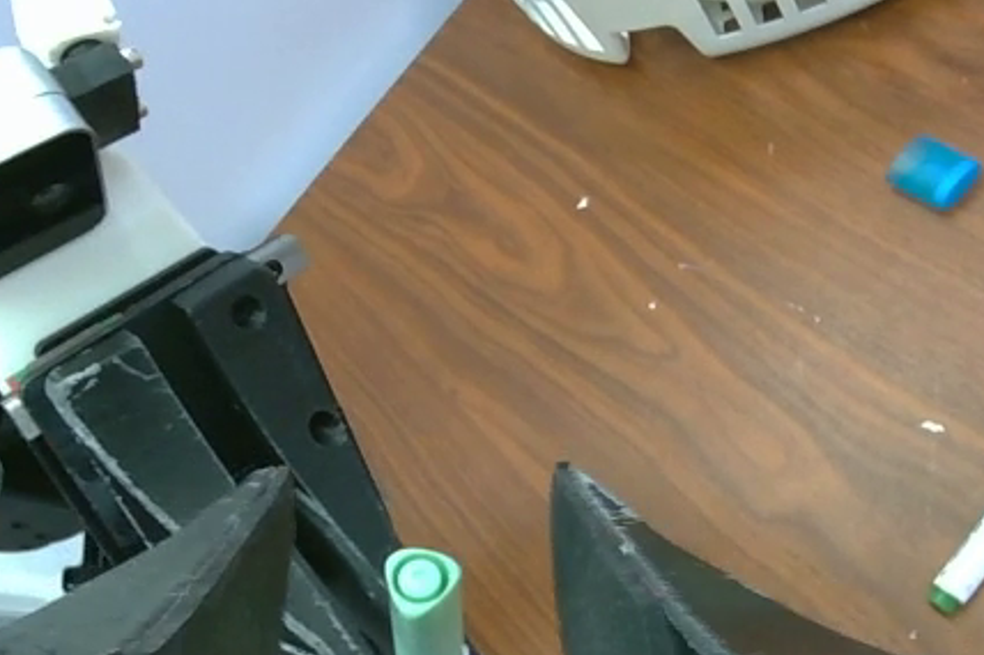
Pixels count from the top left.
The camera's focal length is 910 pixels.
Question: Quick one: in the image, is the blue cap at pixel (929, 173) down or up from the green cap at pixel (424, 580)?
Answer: up

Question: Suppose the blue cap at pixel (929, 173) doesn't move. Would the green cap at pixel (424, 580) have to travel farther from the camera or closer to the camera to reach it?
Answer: farther

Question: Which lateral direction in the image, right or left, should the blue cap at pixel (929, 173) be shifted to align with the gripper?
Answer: left

